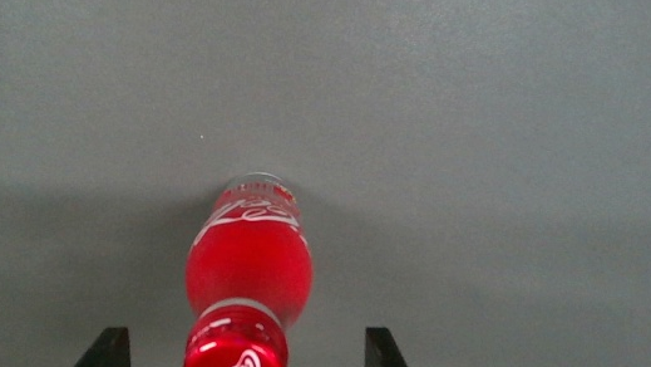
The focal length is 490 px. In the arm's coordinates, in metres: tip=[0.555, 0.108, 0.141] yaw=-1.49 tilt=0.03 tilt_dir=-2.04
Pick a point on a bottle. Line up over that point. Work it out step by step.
Bottle: pixel (247, 265)
Spot straight below the gripper: (241, 342)
Gap right in the image ≈ 0.003 m
Gap up in the image ≈ 0.021 m
Image right, in the arm's axes = (cos(yaw), sin(yaw)) = (cos(-1.49), sin(-1.49)) = (0.081, -0.997)
Image up, in the arm's axes = (-sin(yaw), cos(yaw)) = (0.997, 0.081)
Move = gap right × image right + gap up × image up = 0.003 × (0.081, -0.997) + 0.021 × (0.997, 0.081) = (0.021, -0.001) m
New position = tip + move = (0.555, 0.108) + (0.021, -0.001) = (0.576, 0.107) m
Length of the move = √(0.021² + (-0.001)²) = 0.021 m
Lined up already (within 0.02 m)? 0.021 ≥ 0.02, so no
